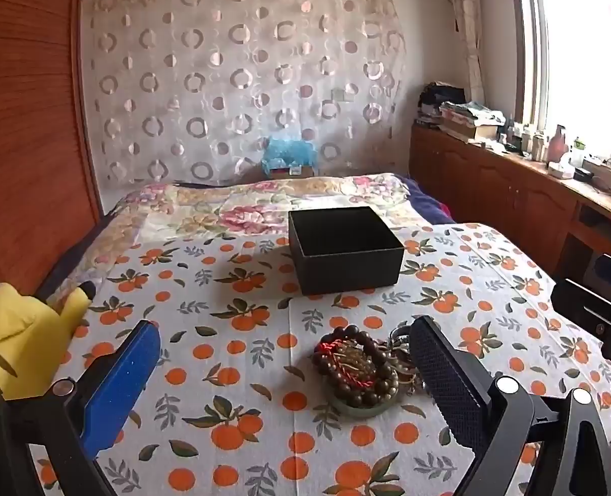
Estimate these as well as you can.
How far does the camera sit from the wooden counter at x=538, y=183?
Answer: Around 117 centimeters.
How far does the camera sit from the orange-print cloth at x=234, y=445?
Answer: Around 21 centimeters.
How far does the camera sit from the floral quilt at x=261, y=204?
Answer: Around 137 centimeters.
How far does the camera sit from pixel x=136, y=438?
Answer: Around 20 centimeters.
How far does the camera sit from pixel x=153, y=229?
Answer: Around 109 centimeters.
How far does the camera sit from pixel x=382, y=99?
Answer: Around 206 centimeters.
